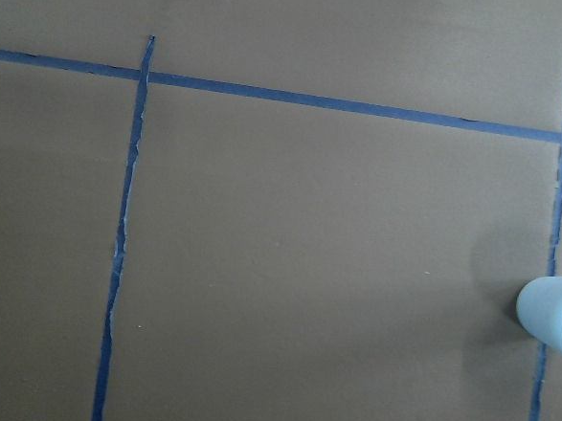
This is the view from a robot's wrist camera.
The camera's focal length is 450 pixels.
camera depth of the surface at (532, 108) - 42.5 centimetres
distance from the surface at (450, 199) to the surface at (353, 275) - 11.5 centimetres
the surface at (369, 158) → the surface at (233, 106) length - 13.4 centimetres
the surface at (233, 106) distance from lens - 40.9 centimetres
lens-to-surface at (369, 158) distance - 41.5 centimetres
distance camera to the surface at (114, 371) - 39.5 centimetres
